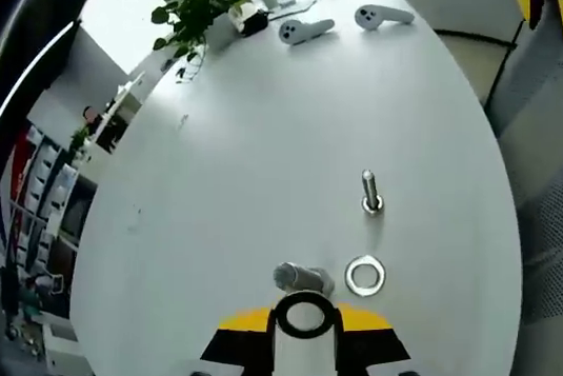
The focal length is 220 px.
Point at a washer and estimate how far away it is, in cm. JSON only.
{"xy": [364, 259], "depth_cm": 19.1}
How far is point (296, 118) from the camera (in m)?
0.298
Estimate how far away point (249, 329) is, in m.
0.082
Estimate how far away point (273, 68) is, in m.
0.394
